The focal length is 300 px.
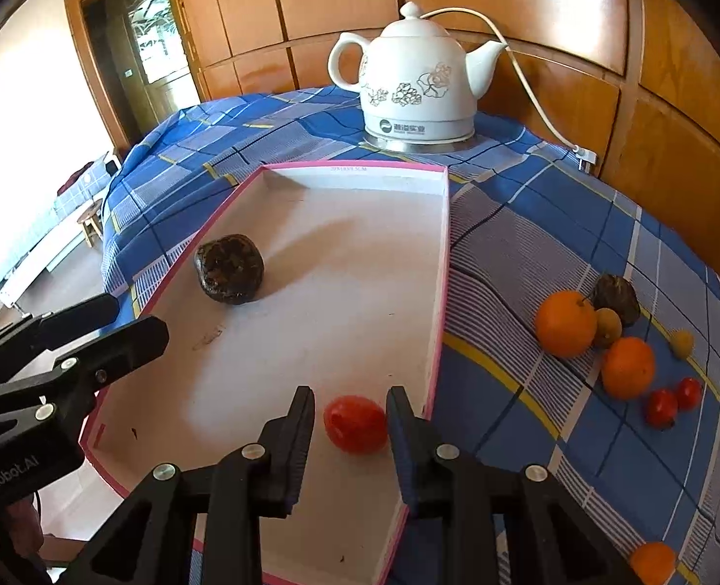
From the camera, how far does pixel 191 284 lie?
20.8cm

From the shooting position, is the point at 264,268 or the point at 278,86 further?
the point at 278,86

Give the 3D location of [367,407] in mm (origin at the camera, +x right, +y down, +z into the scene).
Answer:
(4, 51, 126)

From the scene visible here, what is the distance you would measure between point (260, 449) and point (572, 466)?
158 mm

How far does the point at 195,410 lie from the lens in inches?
5.81

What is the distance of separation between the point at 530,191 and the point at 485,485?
0.951ft

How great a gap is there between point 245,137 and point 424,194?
0.38 metres

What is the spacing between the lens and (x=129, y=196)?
1.323 ft

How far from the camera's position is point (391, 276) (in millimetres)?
199

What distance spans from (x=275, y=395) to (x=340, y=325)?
5.6 centimetres

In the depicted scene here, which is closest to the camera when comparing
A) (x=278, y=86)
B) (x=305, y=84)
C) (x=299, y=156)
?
(x=299, y=156)

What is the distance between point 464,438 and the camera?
0.13m

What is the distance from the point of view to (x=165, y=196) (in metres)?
0.32

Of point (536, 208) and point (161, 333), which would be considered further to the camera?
point (536, 208)

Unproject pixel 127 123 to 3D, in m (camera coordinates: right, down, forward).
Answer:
(-2.828, -2.186, 2.418)

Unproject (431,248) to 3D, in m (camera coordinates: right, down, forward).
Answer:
(0.052, -0.033, 0.213)

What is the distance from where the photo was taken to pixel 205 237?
0.22 m

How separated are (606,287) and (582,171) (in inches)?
9.76

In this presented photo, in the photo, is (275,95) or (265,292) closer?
(265,292)

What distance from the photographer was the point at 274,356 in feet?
0.55

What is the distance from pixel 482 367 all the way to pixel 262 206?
23.9 centimetres

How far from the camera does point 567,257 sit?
0.670ft

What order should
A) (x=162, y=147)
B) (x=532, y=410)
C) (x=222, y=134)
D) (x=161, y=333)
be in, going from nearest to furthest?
(x=161, y=333) < (x=532, y=410) < (x=222, y=134) < (x=162, y=147)
